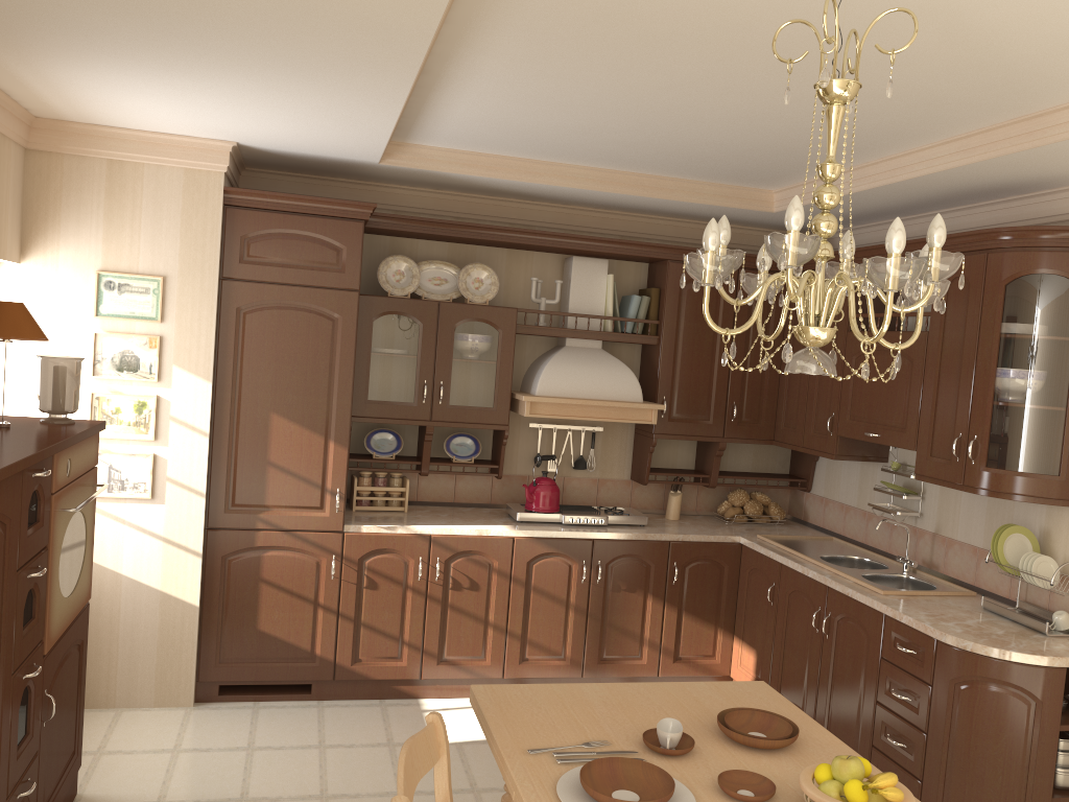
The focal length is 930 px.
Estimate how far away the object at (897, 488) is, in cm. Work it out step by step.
Opposite edges: (880, 482), (917, 494)
Real size ~ 18.5 cm
Size in the image = sqrt((917 - 880)**2 + (494 - 482)**2) = 39 px
Depth = focal length * real size / size in the image = 930 * 18.5 / 39 = 441.2 cm
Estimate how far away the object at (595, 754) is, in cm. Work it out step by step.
Opposite edges: (554, 756), (638, 753)
Real size ~ 19.8 cm
Size in the image = sqrt((638 - 554)**2 + (756 - 753)**2) = 84 px
Depth = focal length * real size / size in the image = 930 * 19.8 / 84 = 219.2 cm
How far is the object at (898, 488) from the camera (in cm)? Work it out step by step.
Opposite edges: (879, 482), (917, 495)
Real size ~ 18.6 cm
Size in the image = sqrt((917 - 879)**2 + (495 - 482)**2) = 40 px
Depth = focal length * real size / size in the image = 930 * 18.6 / 40 = 432.4 cm
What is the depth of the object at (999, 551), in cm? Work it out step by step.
Opposite edges: (1011, 523), (1008, 572)
Real size ~ 19.0 cm
Size in the image = sqrt((1011 - 1008)**2 + (572 - 523)**2) = 49 px
Depth = focal length * real size / size in the image = 930 * 19.0 / 49 = 360.6 cm
